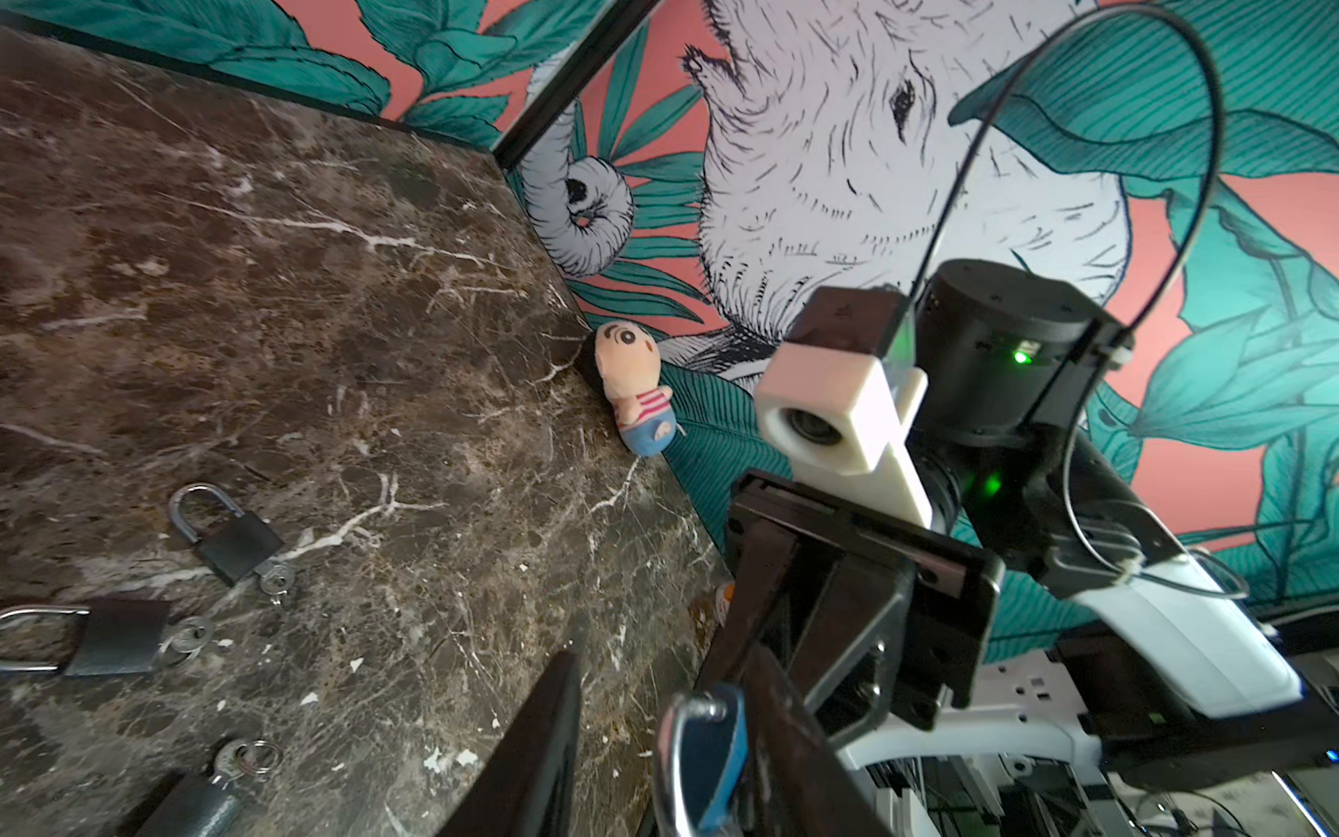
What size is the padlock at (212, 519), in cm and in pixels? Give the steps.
Actual size: about 5.9 cm
Opposite edges: (181, 488), (257, 564)
Size in pixels = sqrt((257 - 181)^2 + (564 - 488)^2) = 107 px
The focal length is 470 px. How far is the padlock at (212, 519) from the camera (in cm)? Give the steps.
Distance = focal length * actual size / size in pixels = 470 * 5.9 / 107 = 25.9 cm
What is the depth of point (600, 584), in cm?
49.9
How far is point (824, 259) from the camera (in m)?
0.629
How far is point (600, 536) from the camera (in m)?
0.532
